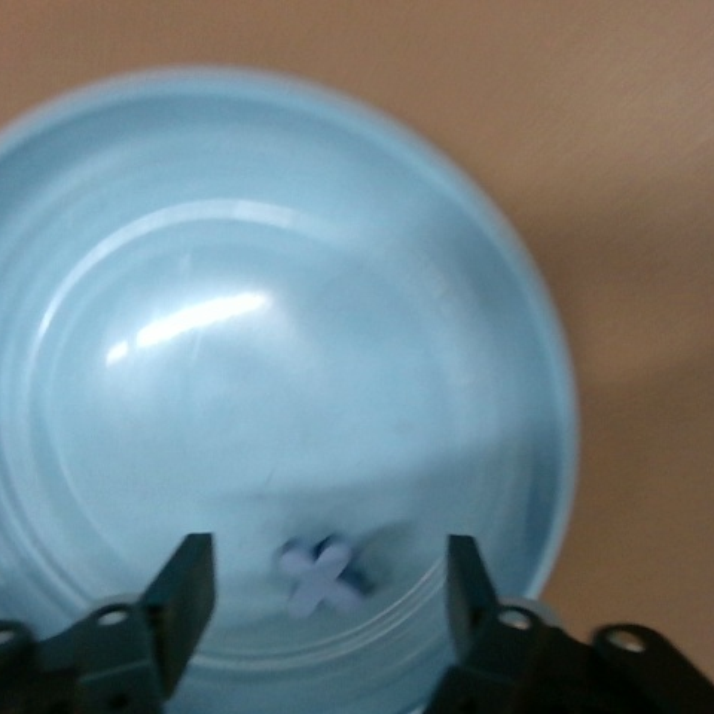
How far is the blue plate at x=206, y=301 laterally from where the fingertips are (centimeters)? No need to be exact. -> 4 cm to the left.
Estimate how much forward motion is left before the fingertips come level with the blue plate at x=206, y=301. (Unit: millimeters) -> Roughly 19 mm.
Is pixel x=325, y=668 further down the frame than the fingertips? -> Yes.
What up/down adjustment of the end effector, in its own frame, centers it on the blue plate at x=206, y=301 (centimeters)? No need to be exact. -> 8 cm up.
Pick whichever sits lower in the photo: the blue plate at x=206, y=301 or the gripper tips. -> The gripper tips.
